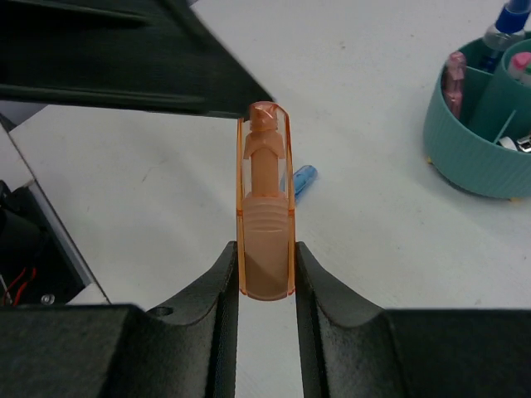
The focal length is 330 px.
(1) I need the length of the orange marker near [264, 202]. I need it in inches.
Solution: 3.2 inches.
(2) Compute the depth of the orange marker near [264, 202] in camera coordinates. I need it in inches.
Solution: 5.2 inches.
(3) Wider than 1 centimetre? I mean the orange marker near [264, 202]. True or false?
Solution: True.
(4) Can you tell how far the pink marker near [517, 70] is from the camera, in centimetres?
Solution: 25.1 centimetres.
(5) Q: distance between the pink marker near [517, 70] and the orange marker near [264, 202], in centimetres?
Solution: 25.0 centimetres.
